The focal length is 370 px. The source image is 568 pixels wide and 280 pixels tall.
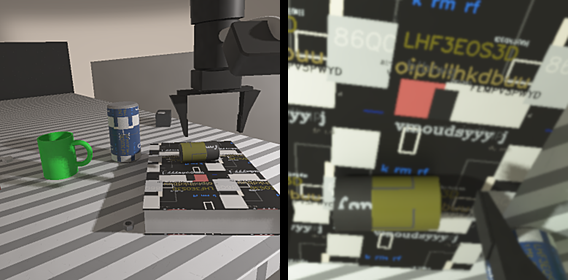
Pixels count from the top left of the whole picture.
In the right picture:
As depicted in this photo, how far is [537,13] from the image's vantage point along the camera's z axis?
0.172 metres

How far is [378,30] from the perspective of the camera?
168mm

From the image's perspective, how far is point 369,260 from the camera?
0.292 m

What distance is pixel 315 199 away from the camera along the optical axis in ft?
0.779

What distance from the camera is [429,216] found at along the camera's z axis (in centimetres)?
20.8

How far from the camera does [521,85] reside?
0.640 feet

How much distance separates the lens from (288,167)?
0.217m
